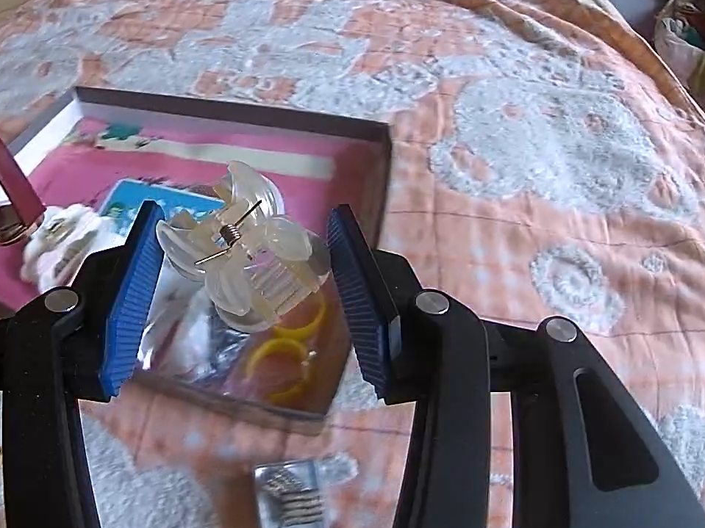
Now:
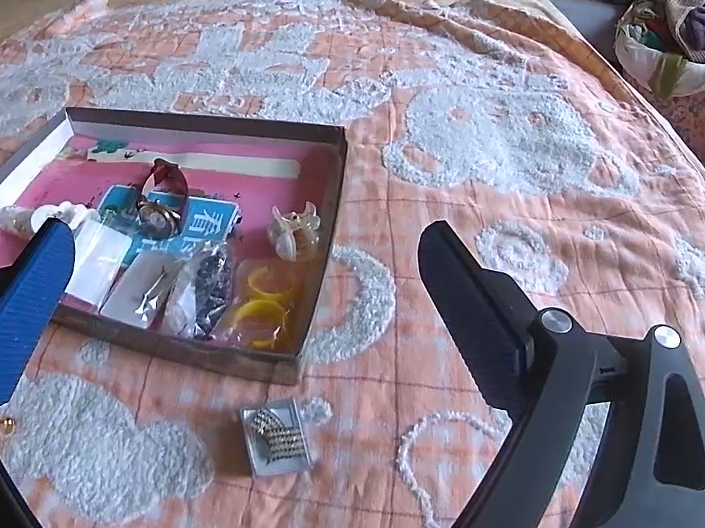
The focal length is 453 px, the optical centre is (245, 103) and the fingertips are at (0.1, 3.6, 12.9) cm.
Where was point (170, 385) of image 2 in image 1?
[175, 426]
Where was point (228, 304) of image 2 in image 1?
[248, 339]
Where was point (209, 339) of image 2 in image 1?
[222, 384]
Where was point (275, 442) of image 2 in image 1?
[290, 506]
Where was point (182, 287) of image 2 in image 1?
[194, 316]
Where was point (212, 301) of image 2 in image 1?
[229, 335]
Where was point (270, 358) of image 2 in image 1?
[291, 415]
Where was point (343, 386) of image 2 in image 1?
[373, 440]
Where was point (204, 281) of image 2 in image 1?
[220, 308]
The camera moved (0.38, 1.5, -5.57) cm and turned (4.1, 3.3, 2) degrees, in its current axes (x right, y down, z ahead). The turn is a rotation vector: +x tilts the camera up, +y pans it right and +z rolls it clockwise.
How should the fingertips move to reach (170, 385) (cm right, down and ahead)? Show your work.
Match in image 1: (175, 426)
Lens distortion: too large to triangulate
Estimated depth ≈ 23.8 cm
Right of the camera ≈ -4.6 cm
Down from the camera ≈ 17.5 cm
From the fingertips = (right, down, depth) - fingertips = (-4.6, 17.5, 23.8) - (0.1, 3.6, 12.9) = (-4.7, 13.9, 10.9) cm
Would closing now pinch that exact spot? no
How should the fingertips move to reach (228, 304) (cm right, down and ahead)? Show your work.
Match in image 1: (248, 339)
Lens distortion: too large to triangulate
Estimated depth ≈ 26.6 cm
Right of the camera ≈ -1.1 cm
Down from the camera ≈ 12.7 cm
From the fingertips = (right, down, depth) - fingertips = (-1.1, 12.7, 26.6) - (0.1, 3.6, 12.9) = (-1.2, 9.1, 13.7) cm
Would closing now pinch that exact spot? no
